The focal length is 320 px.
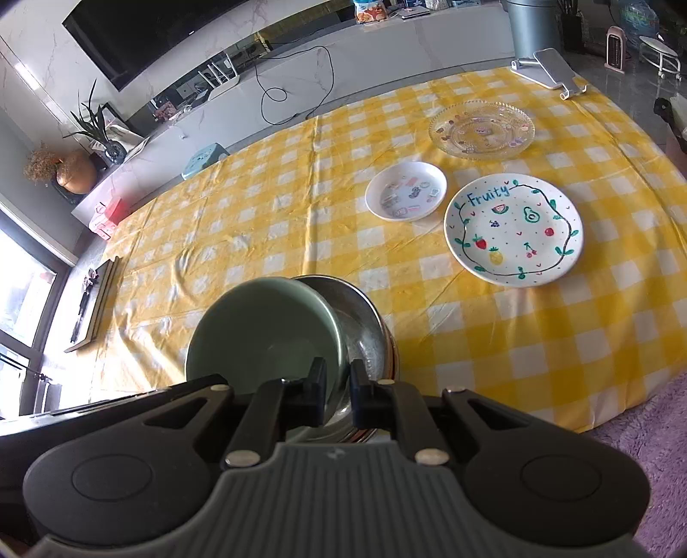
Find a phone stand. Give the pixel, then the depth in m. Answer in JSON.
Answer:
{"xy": [552, 73], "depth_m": 0.331}

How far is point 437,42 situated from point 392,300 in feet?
4.800

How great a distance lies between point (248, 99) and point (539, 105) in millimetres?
1402

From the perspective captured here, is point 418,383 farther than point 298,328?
Yes

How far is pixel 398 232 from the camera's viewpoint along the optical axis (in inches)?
13.10

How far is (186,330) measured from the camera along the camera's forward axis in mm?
389

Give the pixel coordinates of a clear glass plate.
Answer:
[481, 129]

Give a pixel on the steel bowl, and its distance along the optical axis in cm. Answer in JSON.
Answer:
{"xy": [365, 331], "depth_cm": 18.0}

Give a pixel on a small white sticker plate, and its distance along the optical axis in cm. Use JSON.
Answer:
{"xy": [406, 191], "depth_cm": 35.4}

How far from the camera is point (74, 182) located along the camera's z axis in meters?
1.597

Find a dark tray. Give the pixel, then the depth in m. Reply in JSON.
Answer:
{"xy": [97, 296], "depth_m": 0.526}

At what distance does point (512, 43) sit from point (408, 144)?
1.397 m

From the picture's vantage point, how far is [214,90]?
53.95 inches

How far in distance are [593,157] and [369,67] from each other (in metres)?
1.309

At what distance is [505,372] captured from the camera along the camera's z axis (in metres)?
0.224

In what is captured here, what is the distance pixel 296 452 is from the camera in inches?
2.27

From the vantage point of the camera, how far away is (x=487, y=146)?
0.343 meters

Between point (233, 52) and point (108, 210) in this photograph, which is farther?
point (108, 210)

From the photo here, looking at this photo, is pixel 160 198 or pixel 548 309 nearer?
pixel 548 309

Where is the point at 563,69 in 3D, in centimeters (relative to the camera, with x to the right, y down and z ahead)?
(36.0, -35.2, 32.6)

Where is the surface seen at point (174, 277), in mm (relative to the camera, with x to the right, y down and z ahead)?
(-256, -19, 460)

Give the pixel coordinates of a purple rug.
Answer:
(644, 434)

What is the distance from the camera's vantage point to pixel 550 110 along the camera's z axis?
338mm
